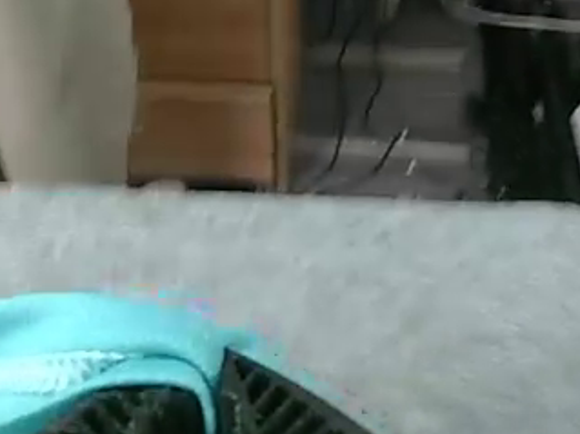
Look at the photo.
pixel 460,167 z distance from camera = 46 in
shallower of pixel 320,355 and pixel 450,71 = pixel 320,355
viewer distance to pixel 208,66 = 39 in
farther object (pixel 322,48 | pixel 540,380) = pixel 322,48
